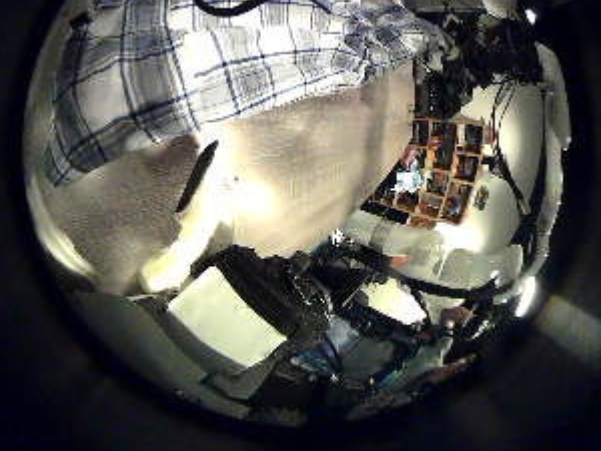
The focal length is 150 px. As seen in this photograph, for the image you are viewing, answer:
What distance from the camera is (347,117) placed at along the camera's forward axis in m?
0.193

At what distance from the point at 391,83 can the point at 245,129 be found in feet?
1.469

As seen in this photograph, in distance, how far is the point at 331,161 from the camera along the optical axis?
0.216 meters

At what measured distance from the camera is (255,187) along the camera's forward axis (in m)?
0.155

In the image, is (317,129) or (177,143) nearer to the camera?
(177,143)

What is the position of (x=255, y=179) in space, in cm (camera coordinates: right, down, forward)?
(-4.7, -4.5, 15.0)

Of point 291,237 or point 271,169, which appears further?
point 291,237

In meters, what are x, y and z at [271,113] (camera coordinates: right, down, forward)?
(-0.030, -0.107, 0.119)

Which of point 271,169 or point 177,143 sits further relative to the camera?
point 271,169

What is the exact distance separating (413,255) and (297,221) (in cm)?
32.9

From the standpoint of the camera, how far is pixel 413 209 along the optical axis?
2.171 metres

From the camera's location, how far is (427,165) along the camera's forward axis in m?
1.616

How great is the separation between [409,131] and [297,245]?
716 mm

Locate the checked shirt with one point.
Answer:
(207, 69)

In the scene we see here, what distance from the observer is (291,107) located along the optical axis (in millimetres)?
128

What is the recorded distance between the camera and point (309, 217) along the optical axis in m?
0.243

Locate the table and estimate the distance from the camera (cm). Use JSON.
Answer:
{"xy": [317, 179], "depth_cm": 21.4}

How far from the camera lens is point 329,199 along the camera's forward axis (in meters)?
0.258

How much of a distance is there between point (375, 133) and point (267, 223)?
0.303m
